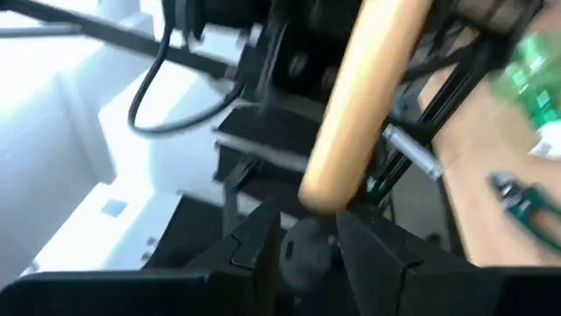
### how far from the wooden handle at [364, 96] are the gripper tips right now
4.7 cm.

